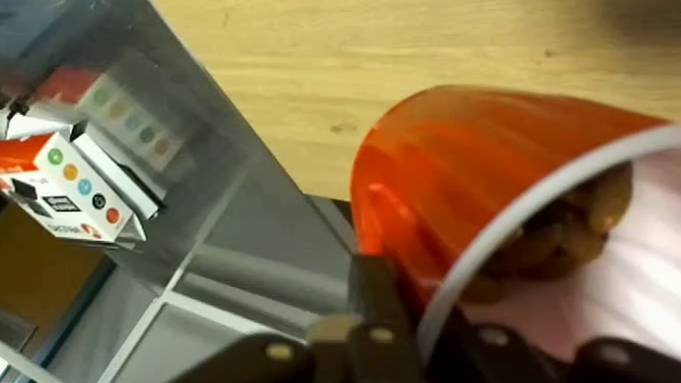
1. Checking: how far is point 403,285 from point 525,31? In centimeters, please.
30 centimeters
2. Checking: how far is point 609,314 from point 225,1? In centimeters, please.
41 centimeters
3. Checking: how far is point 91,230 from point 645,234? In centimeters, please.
98 centimeters
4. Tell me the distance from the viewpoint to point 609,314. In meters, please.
0.19 meters
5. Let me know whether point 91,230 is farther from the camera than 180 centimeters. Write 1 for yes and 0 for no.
0
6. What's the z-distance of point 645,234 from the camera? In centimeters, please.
19 centimeters
